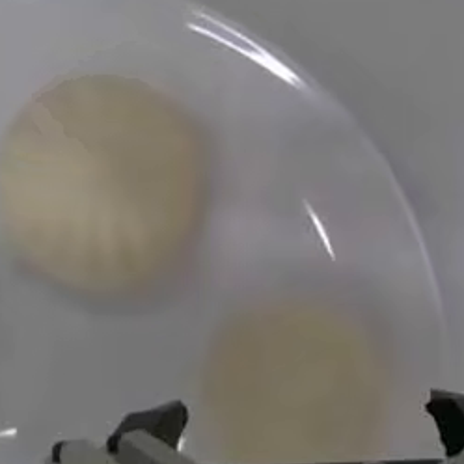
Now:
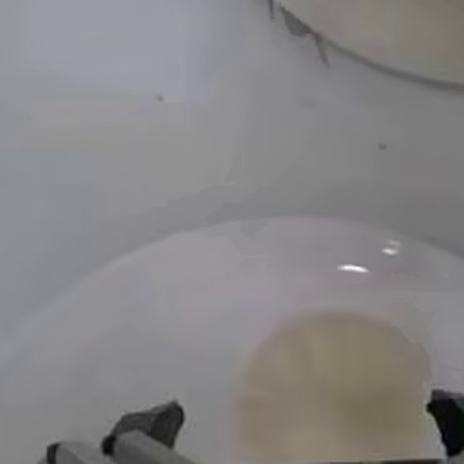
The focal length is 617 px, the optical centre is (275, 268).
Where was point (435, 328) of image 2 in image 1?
[231, 111]
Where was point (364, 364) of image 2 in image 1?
[155, 145]
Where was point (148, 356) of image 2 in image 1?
out of view
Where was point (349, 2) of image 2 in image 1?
out of view
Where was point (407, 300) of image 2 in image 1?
[201, 80]
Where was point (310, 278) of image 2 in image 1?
[93, 49]
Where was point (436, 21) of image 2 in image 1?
out of view
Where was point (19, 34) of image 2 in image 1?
out of view
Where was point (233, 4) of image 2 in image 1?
out of view
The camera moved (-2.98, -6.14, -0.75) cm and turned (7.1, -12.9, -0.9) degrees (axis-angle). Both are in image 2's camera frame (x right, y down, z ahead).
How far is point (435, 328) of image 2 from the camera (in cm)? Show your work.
Same point in image 1: (231, 111)
Lens distortion: small
Corrected for the turn = (231, 111) rotated by (-7.1, 12.9, 0.9) degrees = (372, 190)
Shift in y = 190 - 328 = -138 px
Pixels from centre = 190 - 268 = -78 px
Depth = (focal length * move down - pixels from centre * move ahead) / shift = (617 * (-6.14) - (-78) * (-0.75)) / (-138) = (-3788.38 - 58.5) / (-138) = -3846.88 / (-138) = 27.9 cm
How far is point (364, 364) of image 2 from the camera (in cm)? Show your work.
Same point in image 1: (155, 145)
Lens distortion: small
Corrected for the turn = (155, 145) rotated by (-7.1, 12.9, 0.9) degrees = (298, 224)
Shift in y = 224 - 364 = -140 px
Pixels from centre = 224 - 268 = -44 px
Depth = (focal length * move down - pixels from centre * move ahead) / shift = (617 * (-6.14) - (-44) * (-0.75)) / (-140) = (-3788.38 - 33) / (-140) = -3821.38 / (-140) = 27.3 cm
